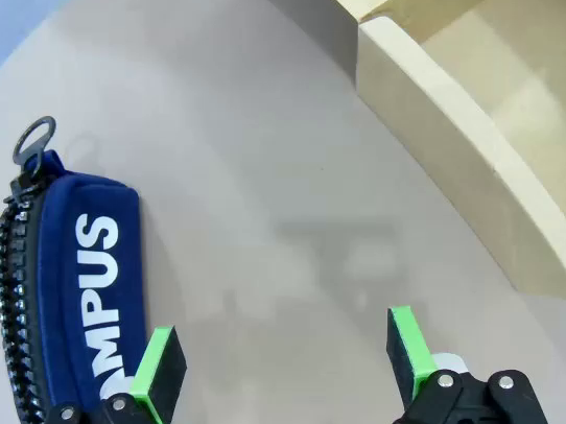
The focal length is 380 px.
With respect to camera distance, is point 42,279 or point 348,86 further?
point 348,86

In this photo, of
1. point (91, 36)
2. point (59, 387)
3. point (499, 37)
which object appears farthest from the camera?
point (91, 36)

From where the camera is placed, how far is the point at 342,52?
0.26 m

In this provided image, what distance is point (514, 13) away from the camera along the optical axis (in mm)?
248

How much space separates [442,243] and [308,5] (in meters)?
0.21

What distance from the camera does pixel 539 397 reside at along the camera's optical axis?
0.21 metres

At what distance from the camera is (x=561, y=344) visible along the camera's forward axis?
0.22m

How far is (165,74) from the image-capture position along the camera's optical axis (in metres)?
0.28

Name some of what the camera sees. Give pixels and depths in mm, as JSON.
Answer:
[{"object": "box", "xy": [464, 139], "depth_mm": 168}]

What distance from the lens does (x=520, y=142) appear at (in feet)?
0.78

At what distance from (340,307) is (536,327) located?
0.15 metres

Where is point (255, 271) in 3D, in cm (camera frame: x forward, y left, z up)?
(25.4, 1.9, -4.0)

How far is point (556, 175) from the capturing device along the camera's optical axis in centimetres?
23.1

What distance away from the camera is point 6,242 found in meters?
0.17

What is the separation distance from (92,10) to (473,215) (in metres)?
0.38

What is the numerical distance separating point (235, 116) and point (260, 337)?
0.519ft

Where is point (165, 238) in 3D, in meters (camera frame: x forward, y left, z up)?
(0.265, 0.085, -0.019)

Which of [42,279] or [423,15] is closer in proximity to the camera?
[42,279]
